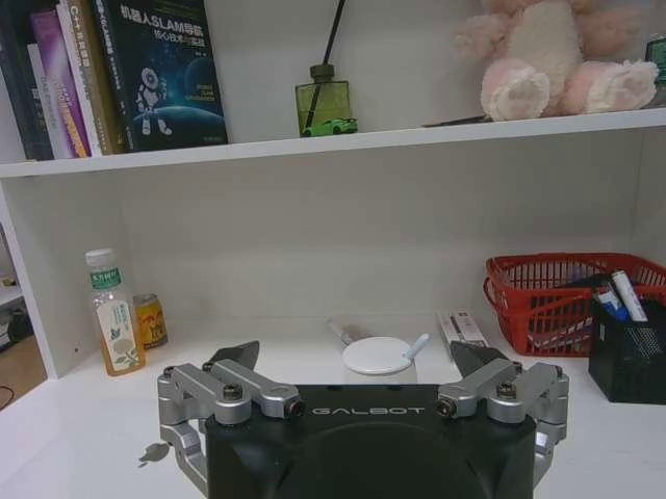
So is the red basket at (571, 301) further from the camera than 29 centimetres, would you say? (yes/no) yes
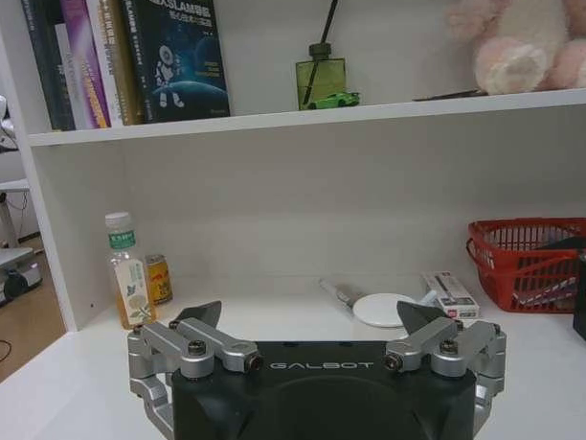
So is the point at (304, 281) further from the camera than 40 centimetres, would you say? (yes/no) yes
